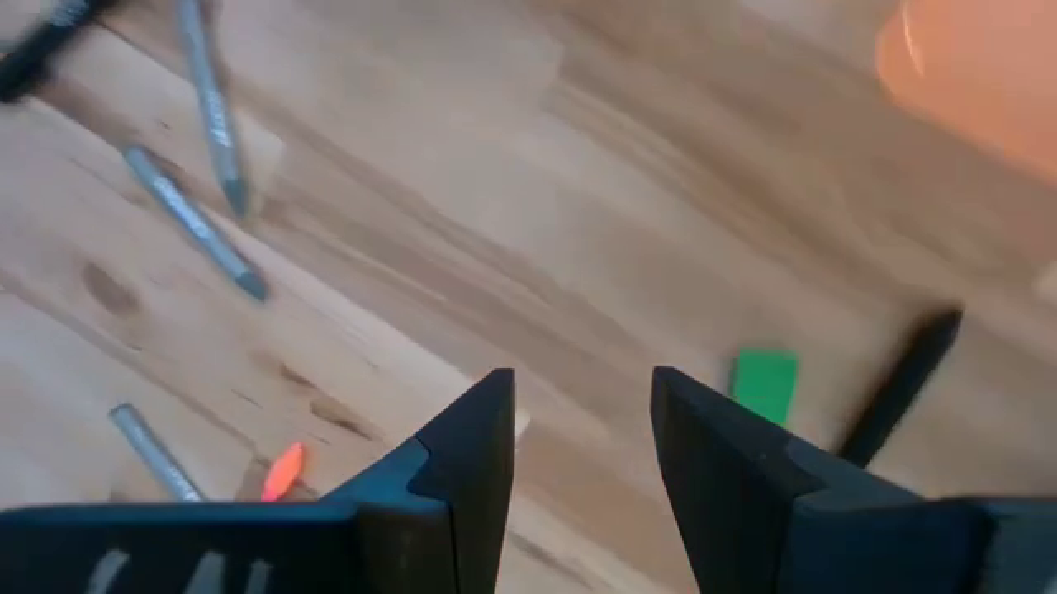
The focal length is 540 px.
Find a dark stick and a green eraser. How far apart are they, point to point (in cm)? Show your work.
Dark stick: pixel (900, 388), depth ≈ 17.9 cm
Green eraser: pixel (763, 385), depth ≈ 18.9 cm
Offset across the image ≈ 4.2 cm
Depth offset = 18.9 − 17.9 = 1.0 cm
Straight-line distance = √(offset across the image² + depth offset²) = √(4.2² + 1.0²) = 4.3 cm
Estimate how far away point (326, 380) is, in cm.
23.4
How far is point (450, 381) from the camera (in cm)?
22.1
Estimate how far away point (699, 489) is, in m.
0.082
